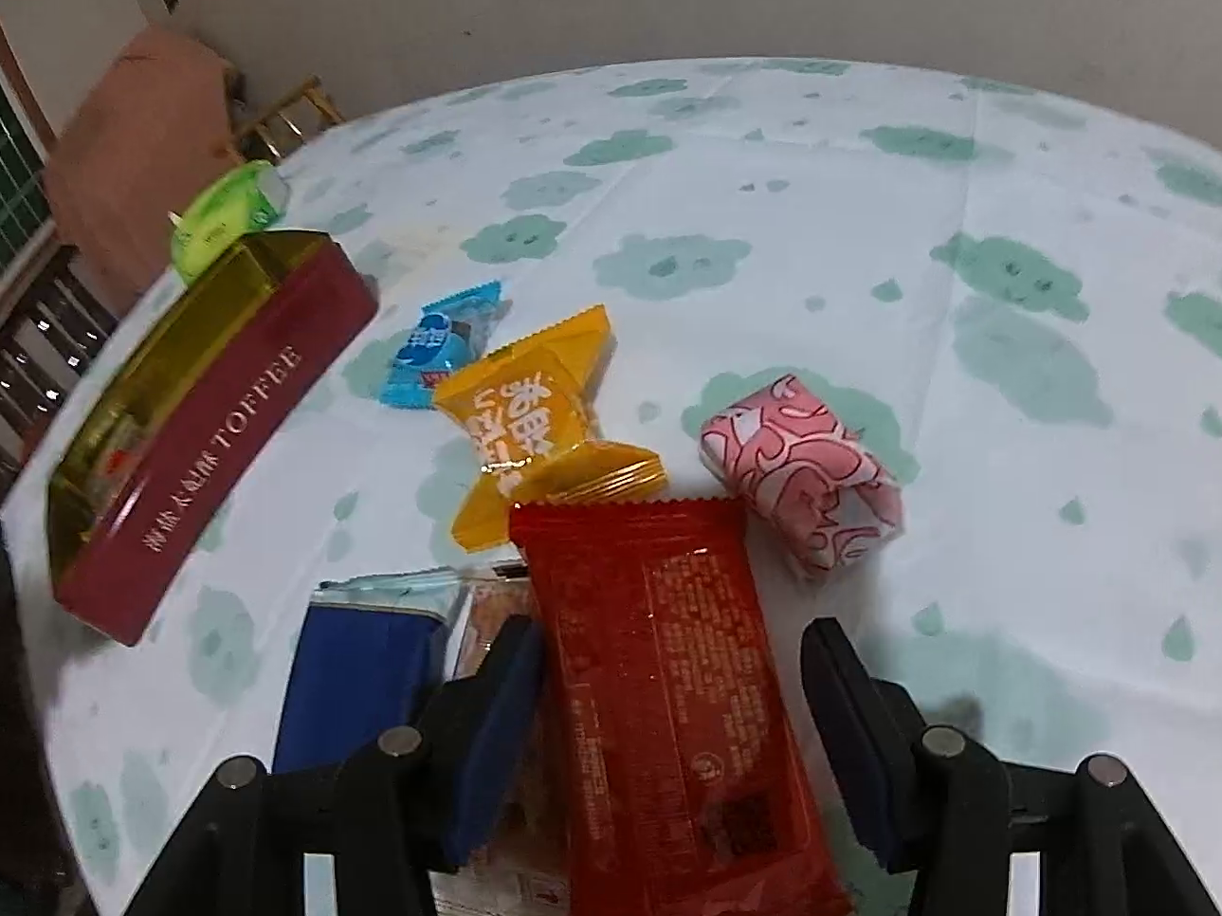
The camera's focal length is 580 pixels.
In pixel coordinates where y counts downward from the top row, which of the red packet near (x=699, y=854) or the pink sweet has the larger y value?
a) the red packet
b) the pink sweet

a

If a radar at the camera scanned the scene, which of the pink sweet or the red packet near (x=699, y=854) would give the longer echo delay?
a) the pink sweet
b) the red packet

a

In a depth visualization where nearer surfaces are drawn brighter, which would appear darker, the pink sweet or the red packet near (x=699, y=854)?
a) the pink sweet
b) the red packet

a

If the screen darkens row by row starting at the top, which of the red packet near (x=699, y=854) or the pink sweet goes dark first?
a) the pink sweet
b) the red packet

a

